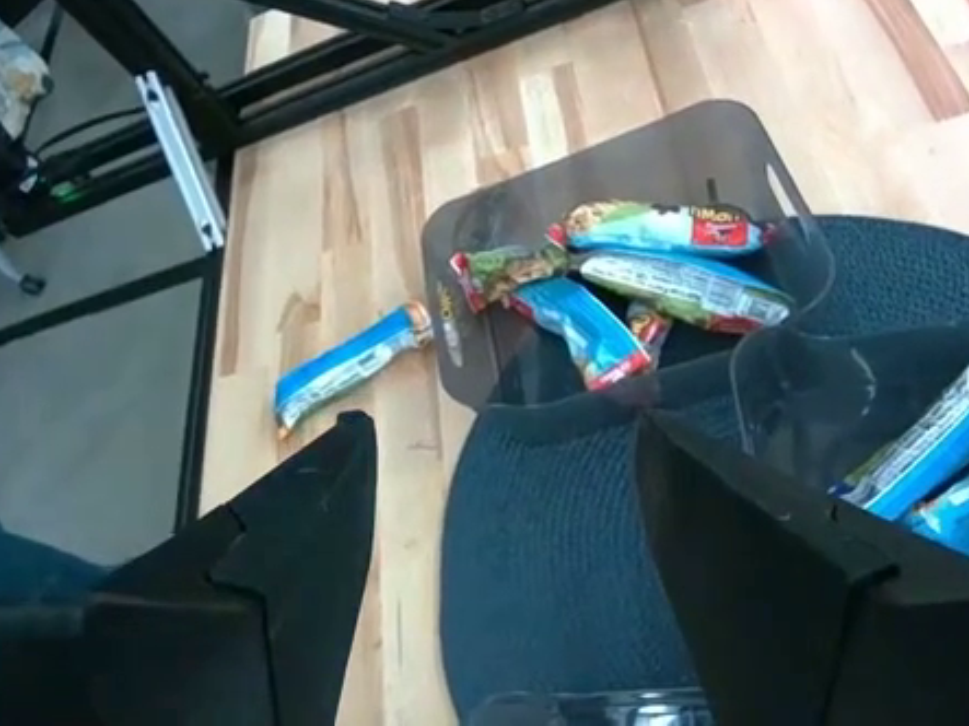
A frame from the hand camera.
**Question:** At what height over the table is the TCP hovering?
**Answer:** 29.4 cm

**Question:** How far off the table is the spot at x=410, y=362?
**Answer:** 0.0 cm

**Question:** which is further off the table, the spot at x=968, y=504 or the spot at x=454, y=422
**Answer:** The spot at x=968, y=504

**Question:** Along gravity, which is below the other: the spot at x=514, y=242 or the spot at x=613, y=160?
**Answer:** The spot at x=514, y=242

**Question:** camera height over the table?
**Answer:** 39.6 cm

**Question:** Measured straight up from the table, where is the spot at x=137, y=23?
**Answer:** 14.0 cm

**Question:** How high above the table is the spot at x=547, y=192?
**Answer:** 6.6 cm

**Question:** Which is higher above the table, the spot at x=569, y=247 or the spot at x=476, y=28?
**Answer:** The spot at x=569, y=247

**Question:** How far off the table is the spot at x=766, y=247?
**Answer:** 3.4 cm

